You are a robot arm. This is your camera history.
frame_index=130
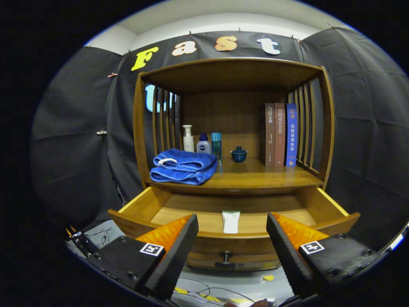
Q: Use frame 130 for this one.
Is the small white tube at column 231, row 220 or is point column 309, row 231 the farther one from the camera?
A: small white tube at column 231, row 220
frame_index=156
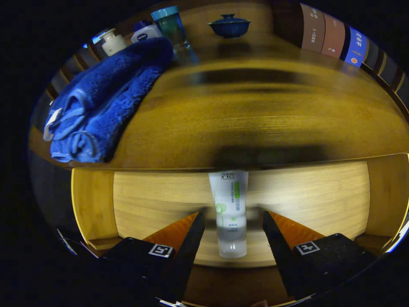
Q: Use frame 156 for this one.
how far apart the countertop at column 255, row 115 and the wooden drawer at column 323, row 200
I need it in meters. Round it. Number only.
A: 0.16
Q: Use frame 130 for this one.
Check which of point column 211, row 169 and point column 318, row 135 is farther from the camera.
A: point column 318, row 135
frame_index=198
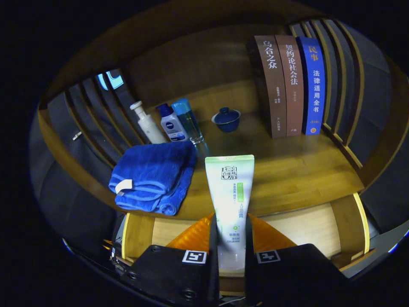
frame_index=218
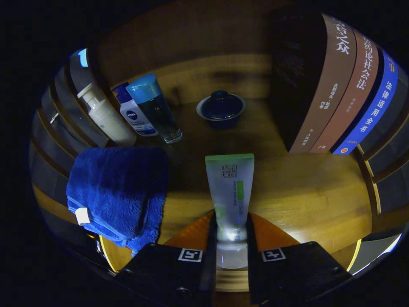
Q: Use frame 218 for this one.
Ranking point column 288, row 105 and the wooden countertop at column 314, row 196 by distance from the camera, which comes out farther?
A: point column 288, row 105
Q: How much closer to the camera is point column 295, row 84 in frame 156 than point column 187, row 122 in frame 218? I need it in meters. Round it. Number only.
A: 0.18
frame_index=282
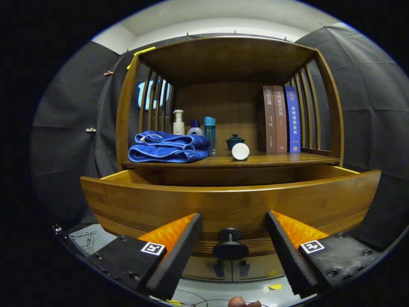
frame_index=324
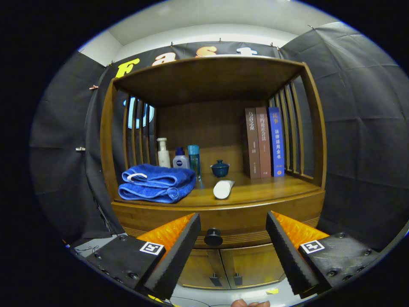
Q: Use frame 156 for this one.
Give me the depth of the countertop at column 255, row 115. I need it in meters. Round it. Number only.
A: 0.08
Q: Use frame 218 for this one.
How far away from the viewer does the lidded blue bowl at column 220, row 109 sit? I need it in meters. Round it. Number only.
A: 0.19
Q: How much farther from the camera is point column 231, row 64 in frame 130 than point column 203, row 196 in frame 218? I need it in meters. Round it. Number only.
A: 0.13
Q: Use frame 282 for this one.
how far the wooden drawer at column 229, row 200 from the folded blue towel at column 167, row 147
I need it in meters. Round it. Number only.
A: 0.20
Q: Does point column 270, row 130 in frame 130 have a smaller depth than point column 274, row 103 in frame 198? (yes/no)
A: no
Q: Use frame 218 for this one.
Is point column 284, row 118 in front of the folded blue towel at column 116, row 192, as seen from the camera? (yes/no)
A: no
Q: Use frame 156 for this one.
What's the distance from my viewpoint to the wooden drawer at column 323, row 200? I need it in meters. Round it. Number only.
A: 0.12
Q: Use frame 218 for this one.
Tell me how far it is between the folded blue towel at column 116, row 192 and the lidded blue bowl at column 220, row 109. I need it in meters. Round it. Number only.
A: 0.18
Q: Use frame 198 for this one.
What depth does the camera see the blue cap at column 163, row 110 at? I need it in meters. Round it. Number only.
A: 0.34
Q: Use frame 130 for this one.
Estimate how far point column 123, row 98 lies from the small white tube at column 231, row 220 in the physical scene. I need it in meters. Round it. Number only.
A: 1.39
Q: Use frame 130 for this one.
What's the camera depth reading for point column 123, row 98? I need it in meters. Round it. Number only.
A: 1.07
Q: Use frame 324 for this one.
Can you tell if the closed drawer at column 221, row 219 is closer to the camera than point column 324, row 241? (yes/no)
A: no
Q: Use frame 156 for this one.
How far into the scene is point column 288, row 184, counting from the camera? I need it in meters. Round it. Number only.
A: 0.14
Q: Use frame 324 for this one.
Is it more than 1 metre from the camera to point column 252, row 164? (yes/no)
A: no
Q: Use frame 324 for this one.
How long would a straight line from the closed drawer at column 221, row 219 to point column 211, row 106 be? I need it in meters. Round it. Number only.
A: 0.53
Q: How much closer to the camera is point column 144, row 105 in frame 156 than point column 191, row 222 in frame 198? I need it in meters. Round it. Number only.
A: 0.19
